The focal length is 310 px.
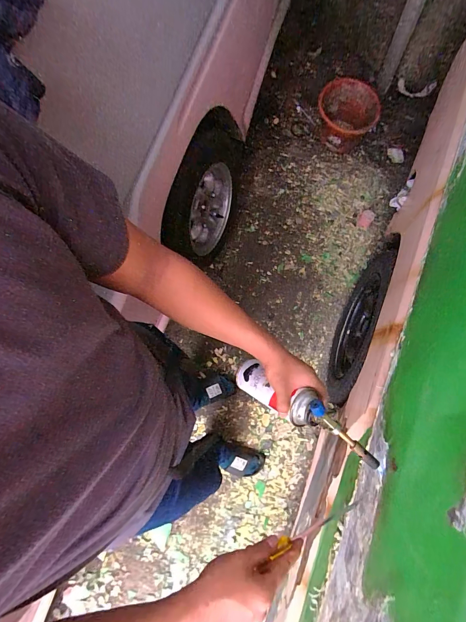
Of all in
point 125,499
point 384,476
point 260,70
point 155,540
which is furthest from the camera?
point 155,540

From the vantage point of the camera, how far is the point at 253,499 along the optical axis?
46.59 inches

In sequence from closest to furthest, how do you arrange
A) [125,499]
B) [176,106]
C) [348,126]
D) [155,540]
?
[125,499] → [176,106] → [155,540] → [348,126]

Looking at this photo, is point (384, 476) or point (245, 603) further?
point (384, 476)

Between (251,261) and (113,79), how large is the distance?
2.430 feet

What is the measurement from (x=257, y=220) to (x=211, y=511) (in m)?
1.224

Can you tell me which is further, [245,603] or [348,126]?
[348,126]

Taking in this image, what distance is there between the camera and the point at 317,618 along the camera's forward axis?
19.70 inches

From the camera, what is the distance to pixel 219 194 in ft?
3.868

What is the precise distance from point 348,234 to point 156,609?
4.501 feet

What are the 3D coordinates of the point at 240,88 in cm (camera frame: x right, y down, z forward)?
(3.7, -63.3, 91.5)

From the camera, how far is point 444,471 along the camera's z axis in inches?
12.37

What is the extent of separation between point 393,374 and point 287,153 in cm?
127.5

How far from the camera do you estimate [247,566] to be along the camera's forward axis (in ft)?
1.129

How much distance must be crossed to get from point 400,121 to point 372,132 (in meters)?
0.223

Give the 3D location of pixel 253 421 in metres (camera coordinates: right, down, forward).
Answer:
(0.103, 0.452, 1.246)

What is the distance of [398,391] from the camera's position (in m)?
0.482

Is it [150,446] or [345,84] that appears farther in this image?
[345,84]

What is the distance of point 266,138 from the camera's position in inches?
58.78

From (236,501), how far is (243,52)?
1458 millimetres

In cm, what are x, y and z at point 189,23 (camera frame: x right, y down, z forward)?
(-9.1, -69.3, 80.1)

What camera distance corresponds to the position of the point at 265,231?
1407 mm

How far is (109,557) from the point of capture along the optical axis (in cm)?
119.9
